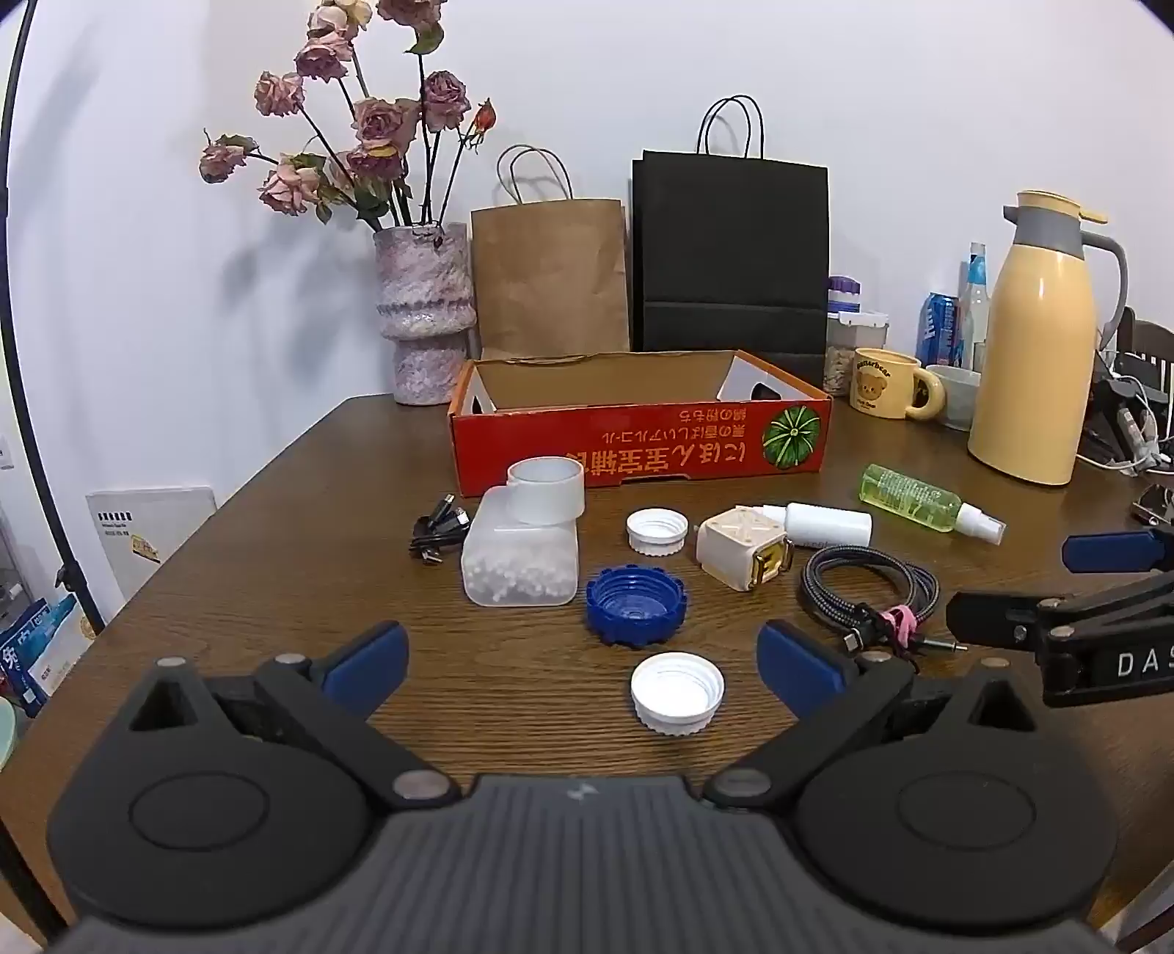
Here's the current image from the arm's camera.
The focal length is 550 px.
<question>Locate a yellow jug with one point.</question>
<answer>x=1038, y=346</answer>
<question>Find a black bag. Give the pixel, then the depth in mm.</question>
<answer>x=731, y=257, 638 mm</answer>
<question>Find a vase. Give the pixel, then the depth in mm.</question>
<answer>x=424, y=309, 642 mm</answer>
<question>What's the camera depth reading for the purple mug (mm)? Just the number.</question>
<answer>not in view</answer>
